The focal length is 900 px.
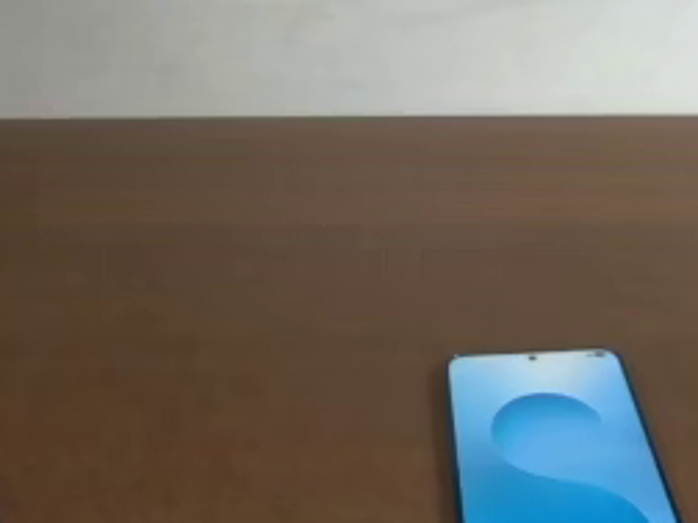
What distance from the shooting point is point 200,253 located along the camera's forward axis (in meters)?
0.490

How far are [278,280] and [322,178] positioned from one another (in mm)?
115

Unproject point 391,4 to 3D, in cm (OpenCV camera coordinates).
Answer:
(2.9, -17.1, 59.1)

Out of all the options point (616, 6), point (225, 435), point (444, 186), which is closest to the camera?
point (225, 435)

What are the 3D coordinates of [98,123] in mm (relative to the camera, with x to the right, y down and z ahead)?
(-174, -98, 644)

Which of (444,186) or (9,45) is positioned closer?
(444,186)

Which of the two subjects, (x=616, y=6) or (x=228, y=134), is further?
(x=228, y=134)

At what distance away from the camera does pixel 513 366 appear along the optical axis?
381mm

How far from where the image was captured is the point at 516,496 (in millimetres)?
323

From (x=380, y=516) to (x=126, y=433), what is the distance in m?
0.112

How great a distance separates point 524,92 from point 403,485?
0.359m

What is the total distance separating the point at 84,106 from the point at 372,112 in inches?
8.03

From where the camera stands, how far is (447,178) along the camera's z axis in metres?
0.549

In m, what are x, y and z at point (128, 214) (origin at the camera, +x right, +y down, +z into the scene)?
(-0.125, -0.028, 0.531)

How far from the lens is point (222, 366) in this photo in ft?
1.326

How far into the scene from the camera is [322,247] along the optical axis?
48.6 cm

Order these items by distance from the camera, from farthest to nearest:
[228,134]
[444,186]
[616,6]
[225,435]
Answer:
[228,134] → [616,6] → [444,186] → [225,435]

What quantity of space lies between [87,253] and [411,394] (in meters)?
0.211

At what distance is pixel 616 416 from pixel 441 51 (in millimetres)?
330

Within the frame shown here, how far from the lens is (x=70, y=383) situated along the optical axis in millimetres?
401

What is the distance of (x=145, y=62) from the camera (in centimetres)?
62.9

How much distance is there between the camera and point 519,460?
337mm

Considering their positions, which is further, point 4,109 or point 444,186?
point 4,109
